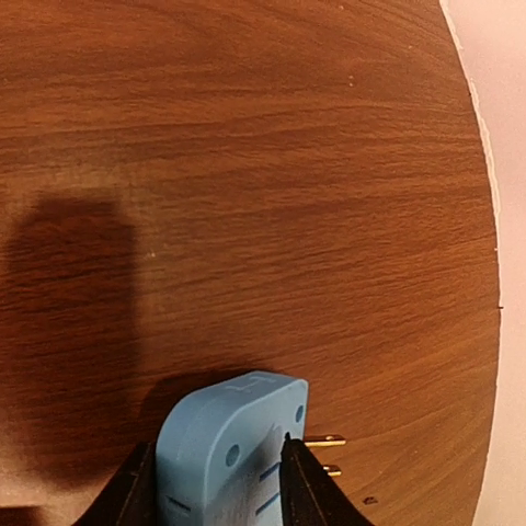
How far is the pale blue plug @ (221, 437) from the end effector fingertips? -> Around 16mm, I'd say.
